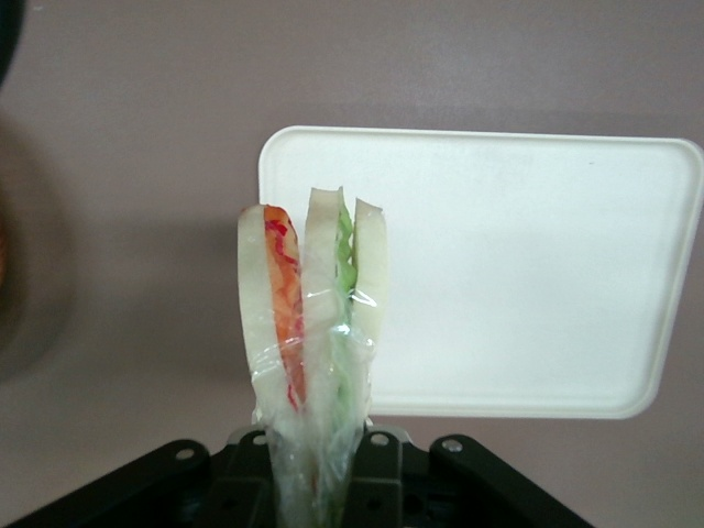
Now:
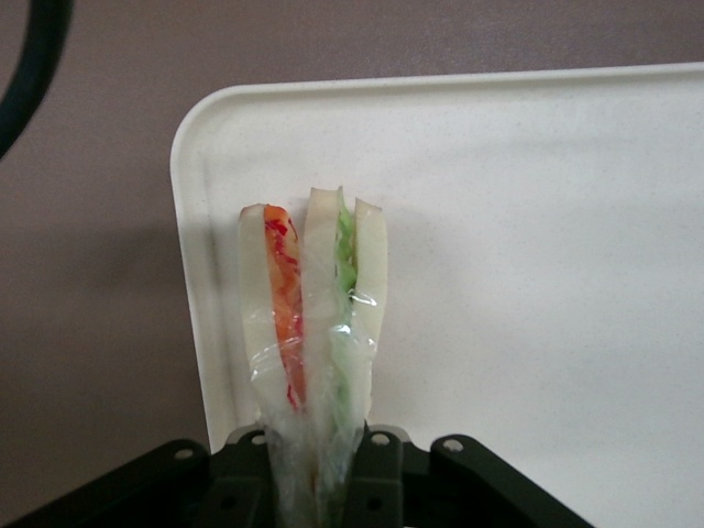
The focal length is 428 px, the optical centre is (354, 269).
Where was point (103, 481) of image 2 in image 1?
on the gripper
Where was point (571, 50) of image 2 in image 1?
[464, 120]
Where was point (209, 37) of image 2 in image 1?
[282, 98]
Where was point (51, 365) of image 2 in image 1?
[176, 266]
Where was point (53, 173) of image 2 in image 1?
[192, 161]
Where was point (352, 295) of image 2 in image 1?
moved
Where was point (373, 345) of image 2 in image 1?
moved
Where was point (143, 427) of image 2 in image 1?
[223, 305]
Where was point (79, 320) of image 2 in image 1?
[195, 242]
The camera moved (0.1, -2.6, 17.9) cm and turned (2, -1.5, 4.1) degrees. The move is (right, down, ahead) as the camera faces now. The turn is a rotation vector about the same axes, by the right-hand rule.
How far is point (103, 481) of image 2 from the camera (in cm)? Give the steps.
Match in image 1: it moves with the camera, so can't triangulate
Depth by eye ≈ 10.0 cm
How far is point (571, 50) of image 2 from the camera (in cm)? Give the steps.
Match in image 1: (464, 120)
Lens distortion: small
Corrected for the turn = (464, 120) rotated by (-2, 1.5, -4.1) degrees = (464, 128)
Parallax in x = 464 - 571 = -107 px
Pixels from centre = 464 - 354 = 110 px
Depth = (focal length * move right - pixels from centre * move ahead) / parallax = (428 * 0.1 - 110 * 17.9) / (-107) = (42.8 - 1969) / (-107) = -1926.2 / (-107) = 18.0 cm
